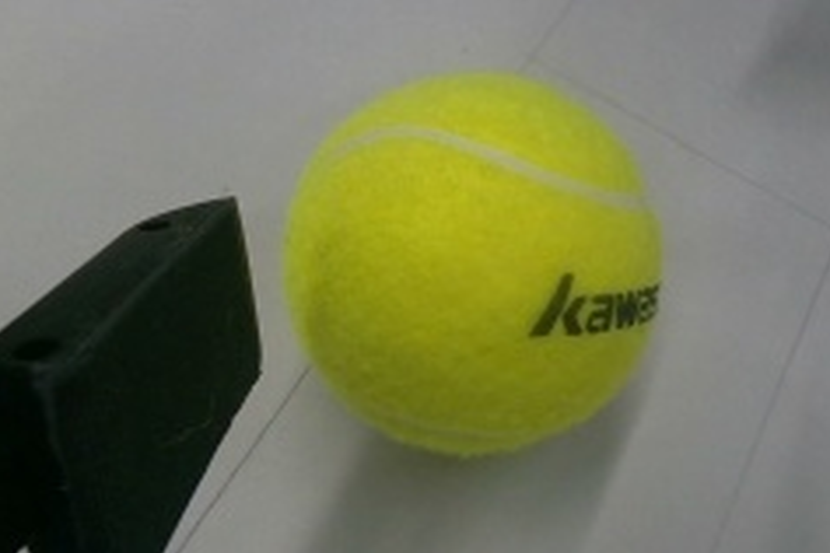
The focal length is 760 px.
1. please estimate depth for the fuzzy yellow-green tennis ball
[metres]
0.106 m.
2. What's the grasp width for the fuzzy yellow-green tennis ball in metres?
0.059 m.
